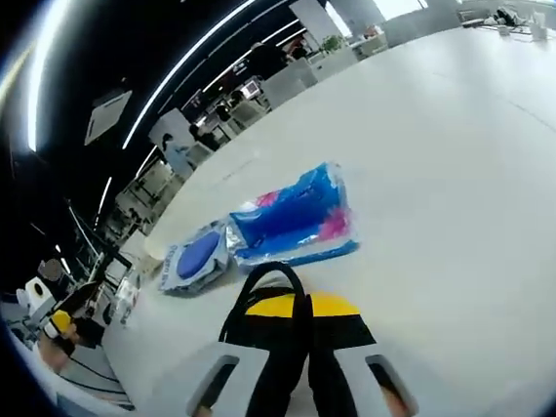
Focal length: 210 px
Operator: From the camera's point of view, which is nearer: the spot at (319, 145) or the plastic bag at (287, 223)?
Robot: plastic bag at (287, 223)
